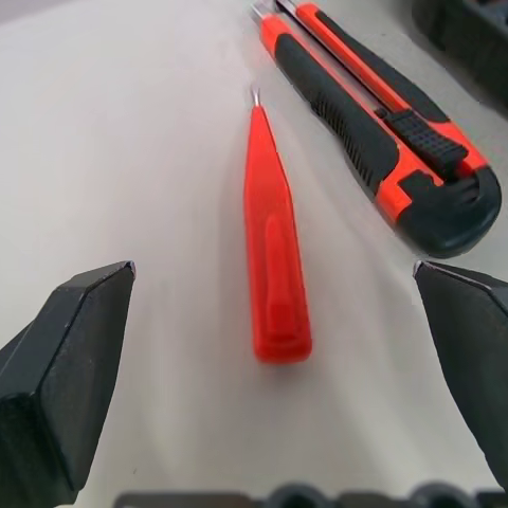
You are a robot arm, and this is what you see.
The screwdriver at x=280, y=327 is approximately 16 millimetres in width.
